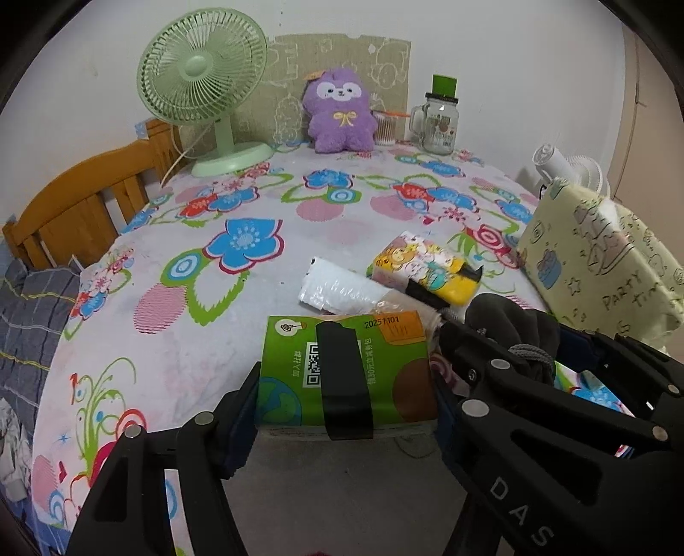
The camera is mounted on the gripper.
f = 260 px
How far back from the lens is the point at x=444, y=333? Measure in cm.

11.2

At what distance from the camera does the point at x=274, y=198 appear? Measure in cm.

30.7

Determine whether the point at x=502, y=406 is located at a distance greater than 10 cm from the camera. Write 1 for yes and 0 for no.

0

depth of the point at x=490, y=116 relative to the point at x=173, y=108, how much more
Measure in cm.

26.9

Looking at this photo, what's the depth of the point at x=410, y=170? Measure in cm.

38.8

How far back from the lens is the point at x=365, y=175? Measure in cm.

36.0

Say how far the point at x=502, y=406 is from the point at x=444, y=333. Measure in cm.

5.4

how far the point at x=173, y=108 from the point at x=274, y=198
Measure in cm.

24.8

